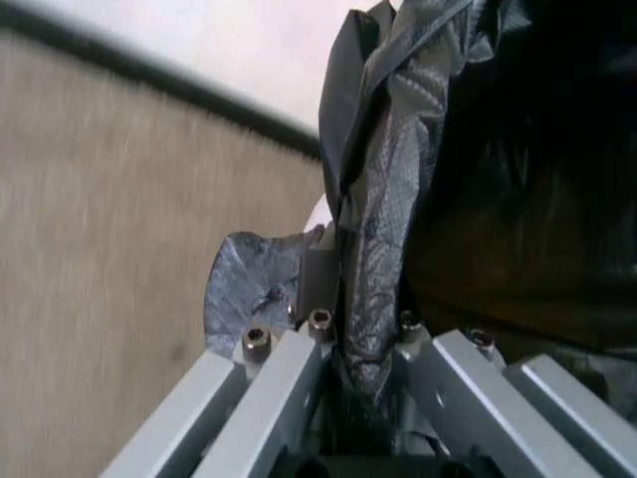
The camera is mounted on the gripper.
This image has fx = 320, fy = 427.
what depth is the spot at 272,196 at 580 mm
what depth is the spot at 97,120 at 468 mm
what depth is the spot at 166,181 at 492 mm
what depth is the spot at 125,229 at 443 mm
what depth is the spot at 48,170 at 419 mm
